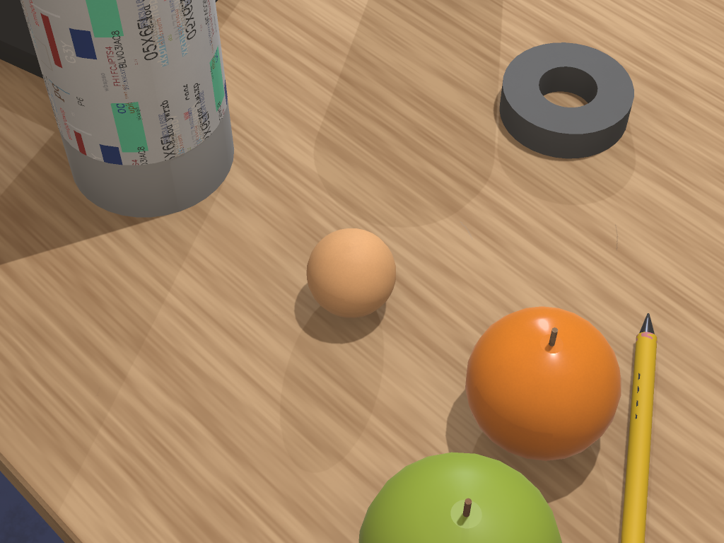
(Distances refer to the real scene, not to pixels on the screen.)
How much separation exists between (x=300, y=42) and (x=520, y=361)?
0.29 metres

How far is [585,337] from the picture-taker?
1.593ft

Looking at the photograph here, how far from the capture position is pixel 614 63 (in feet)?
2.11

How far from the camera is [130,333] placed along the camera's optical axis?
1.831 feet

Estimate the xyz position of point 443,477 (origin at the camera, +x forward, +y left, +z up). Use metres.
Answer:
(0.433, -0.031, -0.077)

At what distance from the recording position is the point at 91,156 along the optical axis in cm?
57.2

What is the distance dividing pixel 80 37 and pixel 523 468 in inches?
10.69

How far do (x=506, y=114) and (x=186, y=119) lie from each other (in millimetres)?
180

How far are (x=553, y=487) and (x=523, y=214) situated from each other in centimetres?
15.6

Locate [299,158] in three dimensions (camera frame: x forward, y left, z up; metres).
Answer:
(0.627, 0.034, 0.061)

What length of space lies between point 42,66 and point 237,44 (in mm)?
162

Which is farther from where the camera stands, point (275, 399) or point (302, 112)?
point (302, 112)

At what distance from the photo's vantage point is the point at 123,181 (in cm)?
58.0

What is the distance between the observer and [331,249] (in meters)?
0.54

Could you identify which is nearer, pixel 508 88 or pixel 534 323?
pixel 534 323

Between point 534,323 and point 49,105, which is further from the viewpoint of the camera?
point 49,105

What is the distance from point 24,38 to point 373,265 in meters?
0.27

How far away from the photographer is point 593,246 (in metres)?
0.59

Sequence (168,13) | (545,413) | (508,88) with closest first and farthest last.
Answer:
(545,413), (168,13), (508,88)

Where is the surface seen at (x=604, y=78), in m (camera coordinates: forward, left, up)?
(0.637, -0.133, 0.106)

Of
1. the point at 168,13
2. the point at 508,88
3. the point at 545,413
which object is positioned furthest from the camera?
the point at 508,88

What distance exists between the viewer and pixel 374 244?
21.26 inches

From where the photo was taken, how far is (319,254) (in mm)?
540
